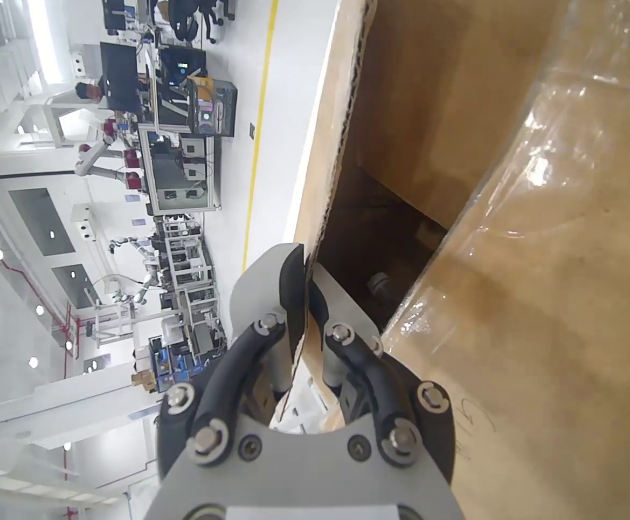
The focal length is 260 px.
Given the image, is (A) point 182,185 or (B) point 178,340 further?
(B) point 178,340

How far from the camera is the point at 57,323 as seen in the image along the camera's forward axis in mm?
5263

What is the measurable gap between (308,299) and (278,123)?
2.038 meters

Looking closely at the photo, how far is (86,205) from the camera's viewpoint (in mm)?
4748

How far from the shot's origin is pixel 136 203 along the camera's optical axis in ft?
16.711

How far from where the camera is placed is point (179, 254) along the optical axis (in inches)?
202.39

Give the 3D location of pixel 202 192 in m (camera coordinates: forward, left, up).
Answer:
(3.467, 1.531, 0.920)

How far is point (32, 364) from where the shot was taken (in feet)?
14.666

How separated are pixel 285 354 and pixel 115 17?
17.857ft

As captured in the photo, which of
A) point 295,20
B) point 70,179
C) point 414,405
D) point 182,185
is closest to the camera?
point 414,405

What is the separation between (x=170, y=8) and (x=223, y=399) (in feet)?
11.589

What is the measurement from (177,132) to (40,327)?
554.9cm

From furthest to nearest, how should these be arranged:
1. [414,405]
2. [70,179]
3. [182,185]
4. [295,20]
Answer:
[70,179] > [182,185] > [295,20] > [414,405]

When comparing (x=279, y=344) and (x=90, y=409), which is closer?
(x=279, y=344)

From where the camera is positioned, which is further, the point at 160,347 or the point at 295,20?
the point at 160,347

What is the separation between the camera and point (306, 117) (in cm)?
156.2

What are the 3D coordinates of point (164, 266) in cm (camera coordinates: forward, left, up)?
(486.9, 292.3, -11.8)

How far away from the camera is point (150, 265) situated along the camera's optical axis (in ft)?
15.680

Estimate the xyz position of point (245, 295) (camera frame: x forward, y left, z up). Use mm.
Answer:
(102, 28, -14)

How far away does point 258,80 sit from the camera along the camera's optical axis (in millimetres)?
2020

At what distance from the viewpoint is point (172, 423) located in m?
0.063

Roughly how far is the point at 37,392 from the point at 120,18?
6.491 m

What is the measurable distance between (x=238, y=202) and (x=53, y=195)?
4.367 meters
